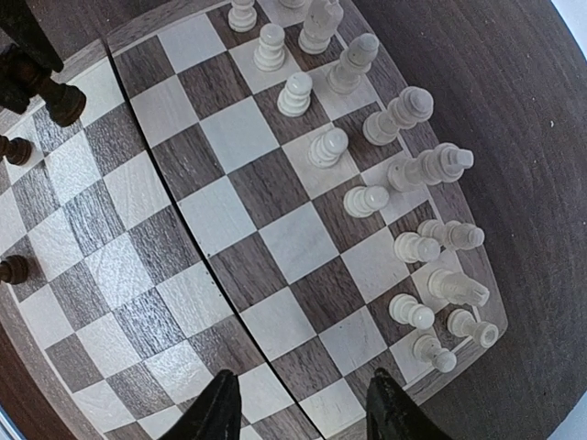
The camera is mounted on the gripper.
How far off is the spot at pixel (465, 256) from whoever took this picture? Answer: 0.167 metres
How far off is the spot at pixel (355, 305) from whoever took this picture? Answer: 0.154 metres
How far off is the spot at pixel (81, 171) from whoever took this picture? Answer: 0.133 metres
